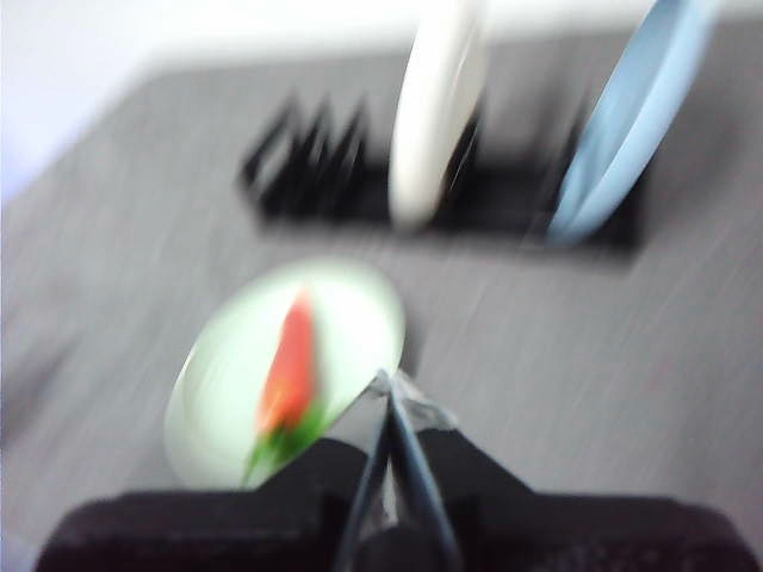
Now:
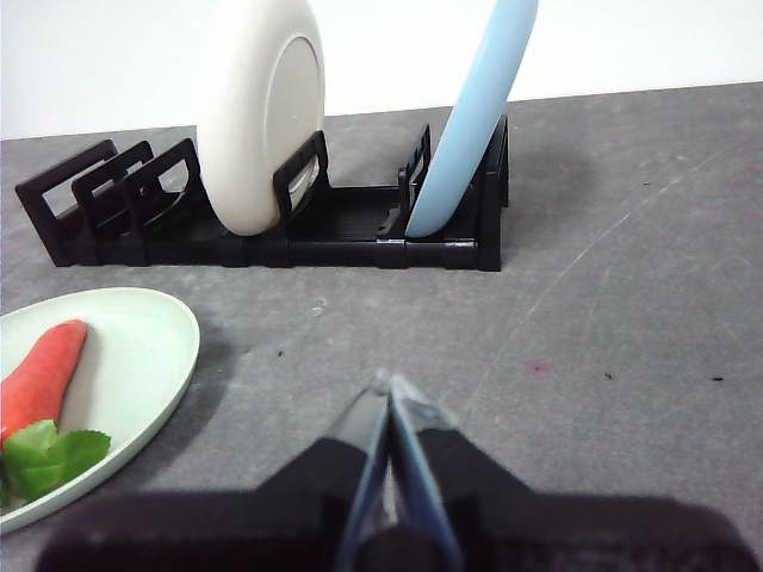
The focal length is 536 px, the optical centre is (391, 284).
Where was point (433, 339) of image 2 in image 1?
[576, 335]
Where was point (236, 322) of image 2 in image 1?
[415, 303]
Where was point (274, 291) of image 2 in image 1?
[440, 274]
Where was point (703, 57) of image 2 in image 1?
out of view
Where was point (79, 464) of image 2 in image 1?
hidden
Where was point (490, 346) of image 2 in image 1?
[624, 347]
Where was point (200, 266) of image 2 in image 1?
[378, 237]
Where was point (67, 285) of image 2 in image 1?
[278, 253]
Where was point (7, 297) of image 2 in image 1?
[233, 263]
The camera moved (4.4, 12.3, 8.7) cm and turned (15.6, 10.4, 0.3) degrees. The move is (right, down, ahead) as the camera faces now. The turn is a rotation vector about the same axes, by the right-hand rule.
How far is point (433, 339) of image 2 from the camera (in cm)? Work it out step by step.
Same point in image 1: (576, 335)
Lens distortion: small
With the camera's turn undone = (576, 335) rotated by (-15.6, -10.4, -0.3) degrees = (481, 484)
Parallax in y = 484 − 339 = 145 px
Pixels from centre = 484 − 284 = 200 px
Depth = (focal length × move down − pixels from centre × move ahead) / parallax = (536 × 12.3 − 200 × 8.7) / 145 = (6592.8 − 1740) / 145 = 4852.8 / 145 = 33.5 cm
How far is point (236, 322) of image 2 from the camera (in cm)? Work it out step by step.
Same point in image 1: (415, 303)
Lens distortion: small
With the camera's turn undone = (415, 303) rotated by (-15.6, -10.4, -0.3) degrees = (316, 456)
Parallax in y = 456 − 322 = 134 px
Pixels from centre = 456 − 284 = 172 px
Depth = (focal length × move down − pixels from centre × move ahead) / parallax = (536 × 12.3 − 172 × 8.7) / 134 = (6592.8 − 1496.4) / 134 = 5096.4 / 134 = 38.0 cm
